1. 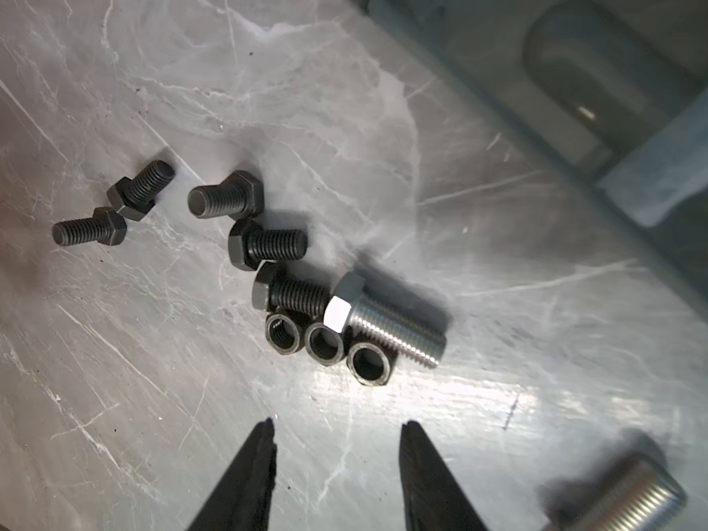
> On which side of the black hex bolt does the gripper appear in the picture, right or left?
right
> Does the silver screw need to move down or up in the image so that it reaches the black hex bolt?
up
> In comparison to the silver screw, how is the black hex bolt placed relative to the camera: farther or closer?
farther
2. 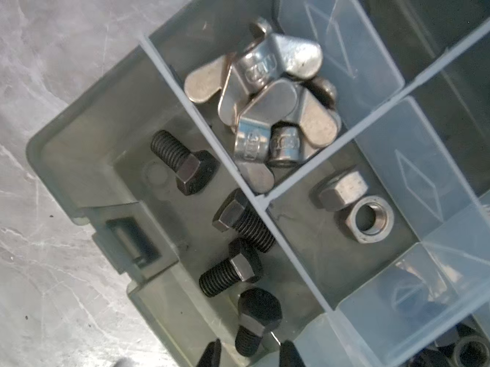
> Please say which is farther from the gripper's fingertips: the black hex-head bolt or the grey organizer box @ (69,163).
grey organizer box
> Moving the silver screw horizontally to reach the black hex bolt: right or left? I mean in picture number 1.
left
